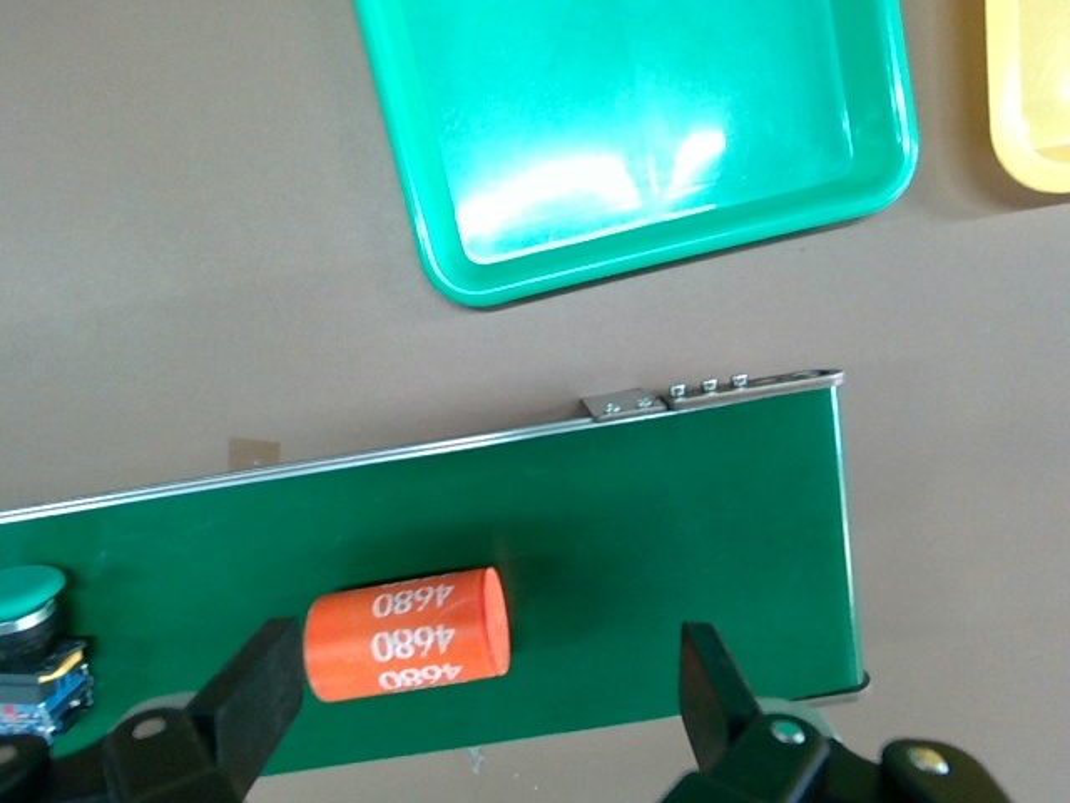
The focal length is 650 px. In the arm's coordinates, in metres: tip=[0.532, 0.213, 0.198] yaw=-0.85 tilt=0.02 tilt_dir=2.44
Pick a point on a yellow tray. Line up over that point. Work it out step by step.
Yellow tray: at (1027, 29)
Going straight down, the gripper lands at: (519, 501)
Gap right in the picture ≈ 0.257 m
Gap up in the picture ≈ 0.226 m
Picture right, in the arm's axes = (cos(yaw), sin(yaw)) = (cos(-0.85), sin(-0.85)) = (0.660, -0.751)
Picture up, in the arm's axes = (-sin(yaw), cos(yaw)) = (0.751, 0.660)
Move = gap right * picture right + gap up * picture up = 0.257 * (0.660, -0.751) + 0.226 * (0.751, 0.660) = (0.339, -0.044) m
Target = tip + move = (0.532, 0.213) + (0.339, -0.044) = (0.871, 0.169) m
Distance to move = sqrt(0.339^2 + (-0.044)^2) = 0.342 m
Lined up to begin with (within 0.02 m)? 0.342 >= 0.02, so no
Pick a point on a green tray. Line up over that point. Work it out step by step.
Green tray: at (589, 141)
Going straight down, the gripper lands at: (519, 501)
Gap right in the picture ≈ 0.036 m
Gap up in the picture ≈ 0.175 m
Picture right, in the arm's axes = (cos(yaw), sin(yaw)) = (cos(-0.85), sin(-0.85)) = (0.660, -0.751)
Picture up, in the arm's axes = (-sin(yaw), cos(yaw)) = (0.751, 0.660)
Move = gap right * picture right + gap up * picture up = 0.036 * (0.660, -0.751) + 0.175 * (0.751, 0.660) = (0.155, 0.088) m
Target = tip + move = (0.532, 0.213) + (0.155, 0.088) = (0.687, 0.301) m
Distance to move = sqrt(0.155^2 + 0.088^2) = 0.178 m
Lined up to begin with (within 0.02 m)? 0.178 >= 0.02, so no
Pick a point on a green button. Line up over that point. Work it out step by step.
Green button: at (27, 586)
Going straight down, the gripper lands at: (519, 501)
Gap right in the picture ≈ -0.222 m
Gap up in the picture ≈ -0.036 m
Picture right, in the arm's axes = (cos(yaw), sin(yaw)) = (cos(-0.85), sin(-0.85)) = (0.660, -0.751)
Picture up, in the arm's axes = (-sin(yaw), cos(yaw)) = (0.751, 0.660)
Move = gap right * picture right + gap up * picture up = -0.222 * (0.660, -0.751) + (-0.036) * (0.751, 0.660) = (-0.174, 0.143) m
Target = tip + move = (0.532, 0.213) + (-0.174, 0.143) = (0.358, 0.356) m
Distance to move = sqrt((-0.174)^2 + 0.143^2) = 0.225 m
Lined up to begin with (within 0.02 m)? 0.225 >= 0.02, so no
